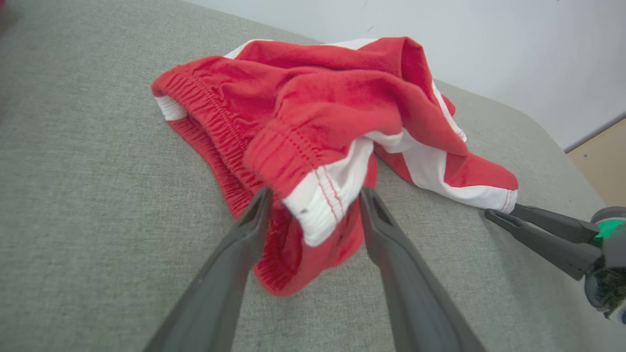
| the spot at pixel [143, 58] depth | 17.9 centimeters |
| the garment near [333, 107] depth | 8.8 centimeters |
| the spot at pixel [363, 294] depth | 14.1 centimeters |
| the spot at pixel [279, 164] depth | 7.6 centimeters |
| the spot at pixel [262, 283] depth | 11.3 centimeters |
